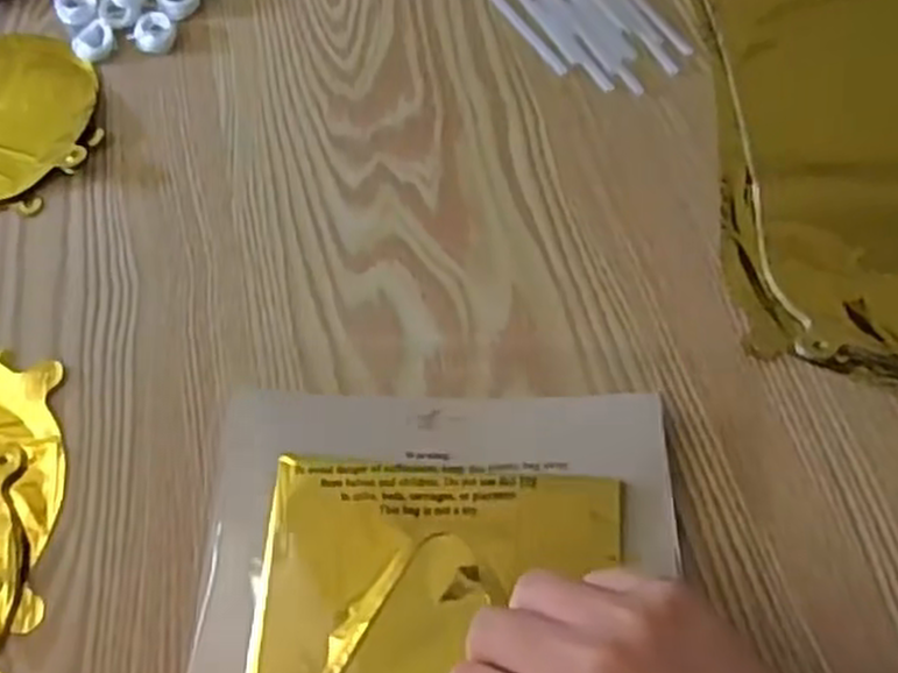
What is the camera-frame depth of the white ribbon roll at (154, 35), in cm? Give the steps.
Edge pixels: (133, 32), (177, 32)
Real size across the view ≈ 2.6 cm
Apparent size = 177 - 133 = 44 px
Focal length ≈ 890 px
Depth = focal length * real size / apparent size = 890 * 2.6 / 44 = 52.6 cm
